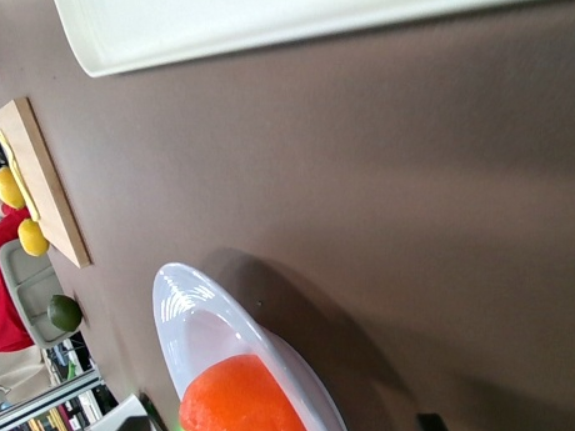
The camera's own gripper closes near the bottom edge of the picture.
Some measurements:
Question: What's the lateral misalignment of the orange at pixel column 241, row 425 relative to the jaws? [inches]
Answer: left by 1.0

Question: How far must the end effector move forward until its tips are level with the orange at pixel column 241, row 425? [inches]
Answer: 2.7

